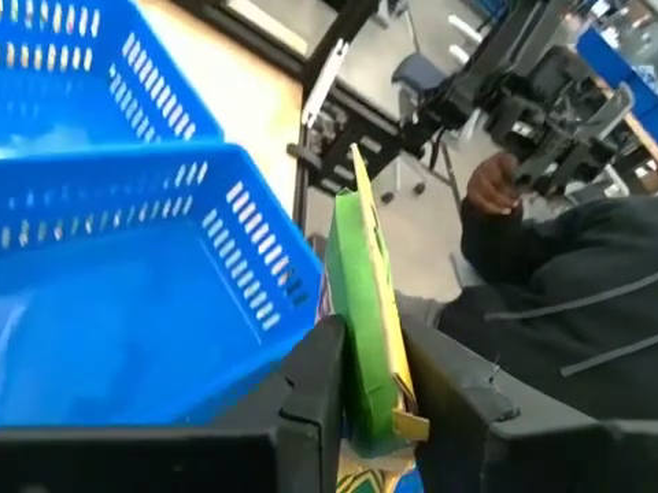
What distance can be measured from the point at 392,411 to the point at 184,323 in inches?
6.85

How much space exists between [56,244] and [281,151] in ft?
1.49

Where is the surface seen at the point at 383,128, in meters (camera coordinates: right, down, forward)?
(0.104, -0.227, 0.854)

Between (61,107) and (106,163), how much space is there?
0.10 meters

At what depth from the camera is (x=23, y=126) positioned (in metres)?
0.24

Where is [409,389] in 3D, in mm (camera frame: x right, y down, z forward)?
(15, 27, 82)

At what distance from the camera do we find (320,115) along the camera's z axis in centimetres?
84.3

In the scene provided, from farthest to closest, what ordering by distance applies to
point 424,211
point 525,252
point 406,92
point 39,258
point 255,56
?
point 424,211 > point 406,92 > point 255,56 > point 525,252 > point 39,258

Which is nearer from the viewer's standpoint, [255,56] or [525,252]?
[525,252]

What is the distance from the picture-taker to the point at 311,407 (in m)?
0.06

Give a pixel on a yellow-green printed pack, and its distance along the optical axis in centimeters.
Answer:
(368, 296), 9.6 centimeters

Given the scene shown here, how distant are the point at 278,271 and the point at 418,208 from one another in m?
2.46

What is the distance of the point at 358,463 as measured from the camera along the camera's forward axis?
0.321ft

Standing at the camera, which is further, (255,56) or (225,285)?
(255,56)

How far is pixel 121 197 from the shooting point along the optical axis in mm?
219

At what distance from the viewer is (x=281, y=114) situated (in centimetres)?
69.5

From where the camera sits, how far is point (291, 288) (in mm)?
237

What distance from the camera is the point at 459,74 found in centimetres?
78.9
